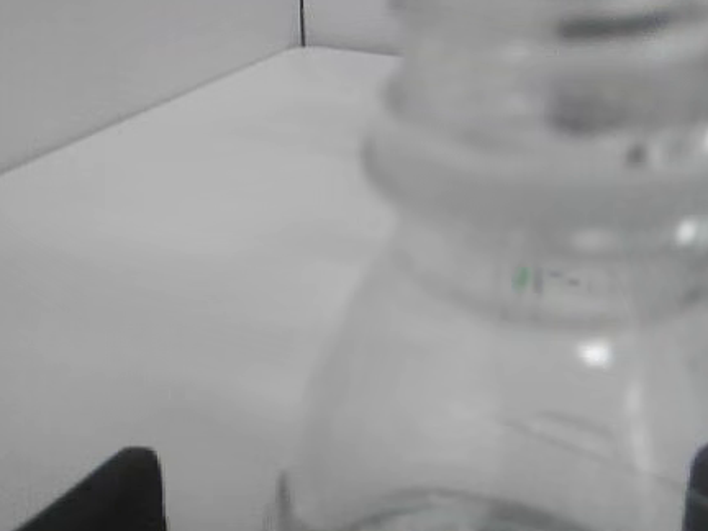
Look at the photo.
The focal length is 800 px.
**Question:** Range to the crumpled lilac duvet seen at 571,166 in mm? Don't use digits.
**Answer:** not visible

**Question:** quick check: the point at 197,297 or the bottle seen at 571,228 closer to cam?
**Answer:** the point at 197,297

